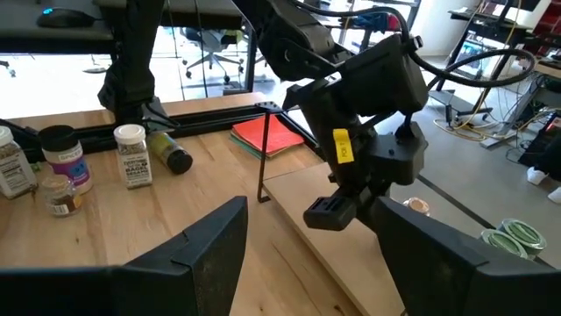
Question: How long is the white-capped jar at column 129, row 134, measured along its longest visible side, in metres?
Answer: Looks like 0.111 m.

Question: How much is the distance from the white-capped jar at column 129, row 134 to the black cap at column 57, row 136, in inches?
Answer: Approximately 3.8 in.

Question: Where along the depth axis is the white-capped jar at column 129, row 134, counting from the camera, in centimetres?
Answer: Close to 44.8 cm.

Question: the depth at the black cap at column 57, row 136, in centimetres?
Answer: About 41.8 cm.

